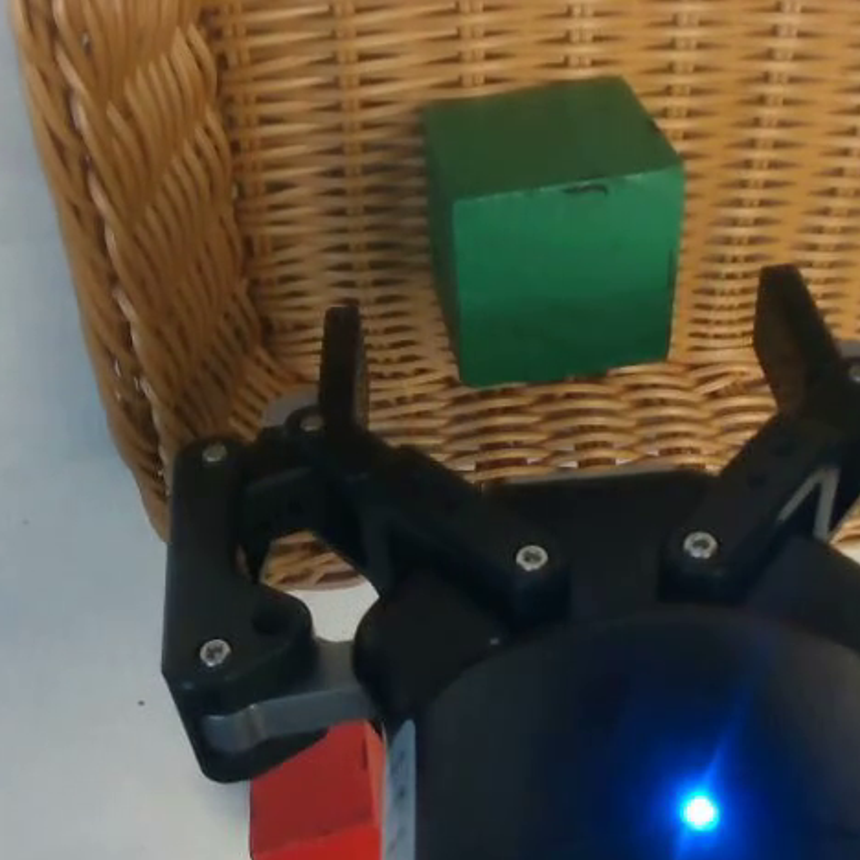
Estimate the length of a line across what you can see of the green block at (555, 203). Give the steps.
True size ~ 6.9 cm
Edges: (543, 88), (575, 378)
Apparent size = sqrt((575 - 543)**2 + (378 - 88)**2) = 292 px
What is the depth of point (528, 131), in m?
0.250
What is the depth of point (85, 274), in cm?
23.8
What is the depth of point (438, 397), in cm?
32.4
